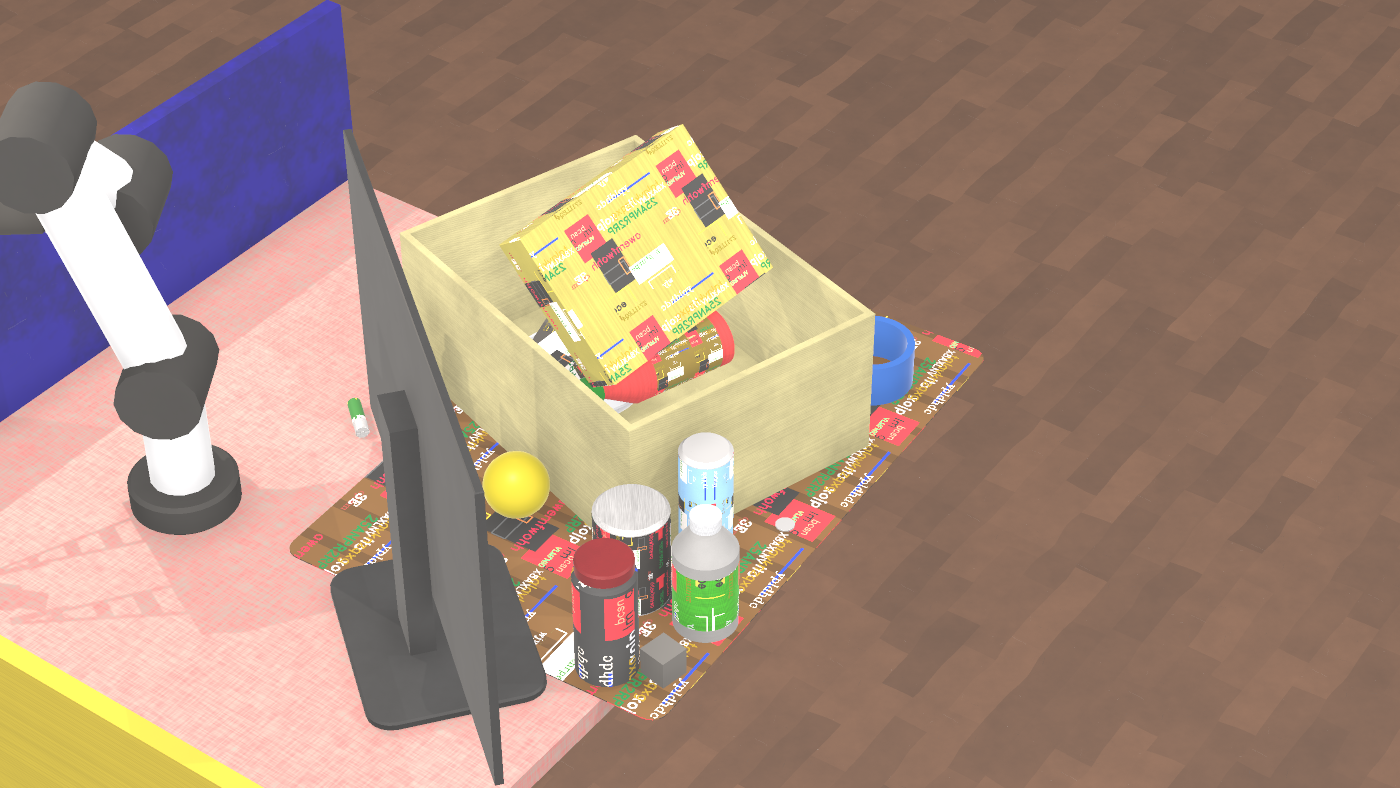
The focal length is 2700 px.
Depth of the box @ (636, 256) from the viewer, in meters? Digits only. 2.7
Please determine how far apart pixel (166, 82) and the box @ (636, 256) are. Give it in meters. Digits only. 2.0
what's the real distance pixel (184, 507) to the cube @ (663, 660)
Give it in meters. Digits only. 0.5
